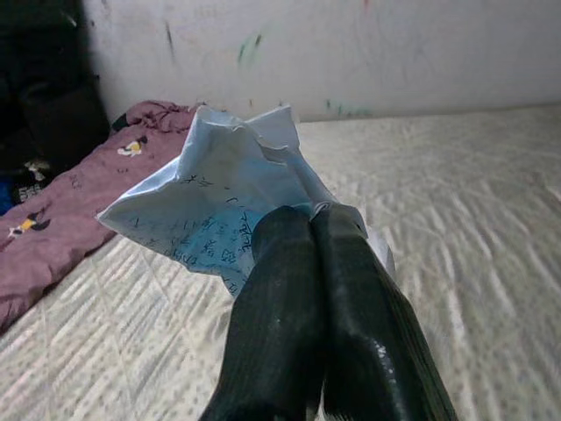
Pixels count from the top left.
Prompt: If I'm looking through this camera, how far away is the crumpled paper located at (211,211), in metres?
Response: around 0.107 metres

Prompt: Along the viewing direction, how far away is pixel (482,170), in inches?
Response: around 32.6 inches

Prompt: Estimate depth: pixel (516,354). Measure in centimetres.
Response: around 43.8 centimetres

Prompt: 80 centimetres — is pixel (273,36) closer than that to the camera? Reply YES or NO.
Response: NO

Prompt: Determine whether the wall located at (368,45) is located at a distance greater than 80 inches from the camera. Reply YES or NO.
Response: NO

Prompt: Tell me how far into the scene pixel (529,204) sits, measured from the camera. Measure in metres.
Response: around 0.692 metres

